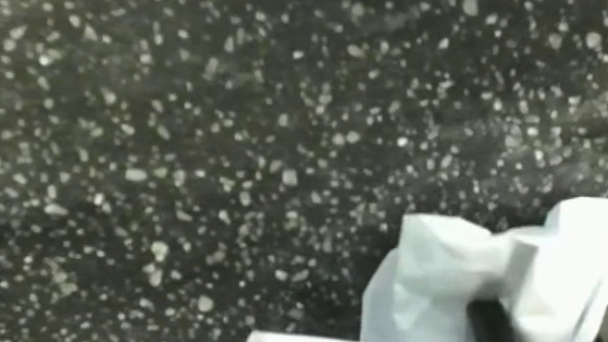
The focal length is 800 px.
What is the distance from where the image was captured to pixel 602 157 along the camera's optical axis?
169 millimetres

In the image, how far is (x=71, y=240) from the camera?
0.18 meters

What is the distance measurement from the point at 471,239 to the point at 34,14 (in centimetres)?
9.4

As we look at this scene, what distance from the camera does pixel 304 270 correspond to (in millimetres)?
182

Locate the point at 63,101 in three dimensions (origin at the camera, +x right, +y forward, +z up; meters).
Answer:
(-0.046, 0.165, 0.013)

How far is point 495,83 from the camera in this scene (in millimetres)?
161

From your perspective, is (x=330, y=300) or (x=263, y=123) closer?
(x=263, y=123)

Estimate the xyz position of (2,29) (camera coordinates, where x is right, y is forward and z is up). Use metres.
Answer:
(-0.055, 0.158, 0.026)

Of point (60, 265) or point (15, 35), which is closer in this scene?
point (15, 35)

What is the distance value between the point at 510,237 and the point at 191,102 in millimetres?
70

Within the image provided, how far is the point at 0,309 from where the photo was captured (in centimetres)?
18.7

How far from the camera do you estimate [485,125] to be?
0.17 metres

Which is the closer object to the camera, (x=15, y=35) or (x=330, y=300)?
(x=15, y=35)

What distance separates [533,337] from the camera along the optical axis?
0.15 metres

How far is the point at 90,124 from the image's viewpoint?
0.548 feet

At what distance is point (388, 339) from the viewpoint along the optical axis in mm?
174

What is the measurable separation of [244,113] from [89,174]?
0.115ft

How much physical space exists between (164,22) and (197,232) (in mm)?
46

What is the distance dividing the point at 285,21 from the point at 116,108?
38 millimetres

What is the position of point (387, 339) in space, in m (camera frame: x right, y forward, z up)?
(0.019, 0.174, -0.037)

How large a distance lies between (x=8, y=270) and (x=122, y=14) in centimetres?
6.5
